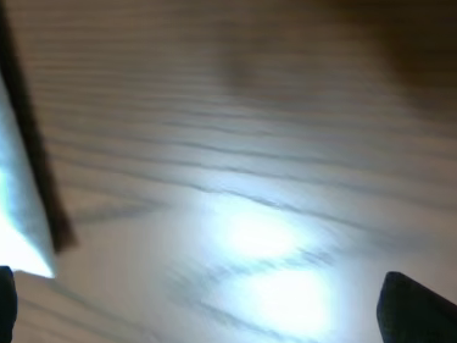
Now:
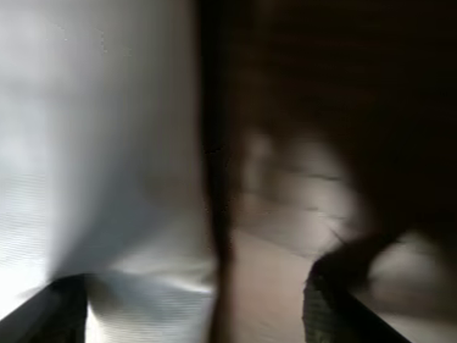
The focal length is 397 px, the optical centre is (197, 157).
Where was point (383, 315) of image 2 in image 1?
on the gripper
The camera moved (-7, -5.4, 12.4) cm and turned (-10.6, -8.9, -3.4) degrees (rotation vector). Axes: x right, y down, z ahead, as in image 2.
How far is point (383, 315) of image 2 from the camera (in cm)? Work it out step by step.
Same point in image 1: it moves with the camera, so can't triangulate
Depth ≈ 8.9 cm
